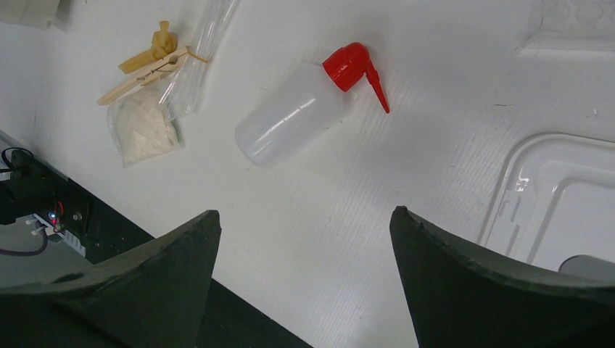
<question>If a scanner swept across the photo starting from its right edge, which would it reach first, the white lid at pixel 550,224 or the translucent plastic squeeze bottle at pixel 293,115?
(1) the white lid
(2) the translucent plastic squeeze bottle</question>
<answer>1</answer>
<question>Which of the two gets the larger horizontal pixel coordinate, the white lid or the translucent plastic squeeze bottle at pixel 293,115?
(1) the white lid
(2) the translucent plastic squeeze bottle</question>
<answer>1</answer>
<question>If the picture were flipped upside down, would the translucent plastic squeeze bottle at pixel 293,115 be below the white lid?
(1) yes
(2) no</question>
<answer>1</answer>
